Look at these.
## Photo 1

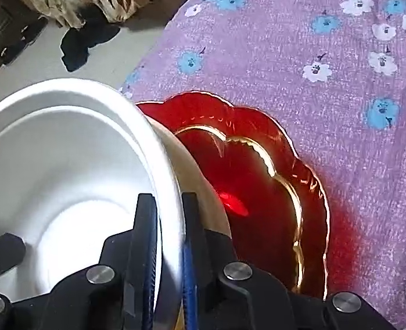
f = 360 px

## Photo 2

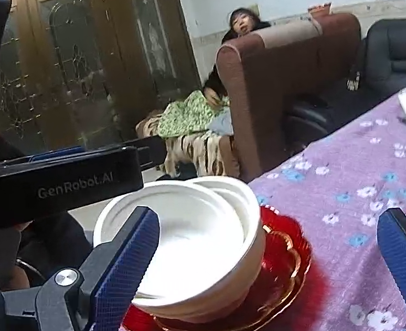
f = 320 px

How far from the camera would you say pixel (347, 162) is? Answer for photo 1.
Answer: 7.7 in from the camera.
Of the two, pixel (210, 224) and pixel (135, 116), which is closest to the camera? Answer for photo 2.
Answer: Looks like pixel (210, 224).
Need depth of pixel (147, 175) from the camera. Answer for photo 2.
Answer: About 108.3 in.
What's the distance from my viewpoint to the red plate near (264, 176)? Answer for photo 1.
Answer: 7.3 in or so.
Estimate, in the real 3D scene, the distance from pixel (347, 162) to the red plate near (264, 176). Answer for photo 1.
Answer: It's about 2.1 in.
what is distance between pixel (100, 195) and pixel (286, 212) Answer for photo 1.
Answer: My estimate is 3.6 in.
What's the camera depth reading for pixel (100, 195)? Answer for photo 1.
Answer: 6.7 in.
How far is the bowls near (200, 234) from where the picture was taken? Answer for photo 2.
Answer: Somewhere near 12.1 in.
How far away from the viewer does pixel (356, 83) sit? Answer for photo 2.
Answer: About 60.9 in from the camera.
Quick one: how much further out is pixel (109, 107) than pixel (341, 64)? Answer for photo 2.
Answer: Looks like 57.5 in.
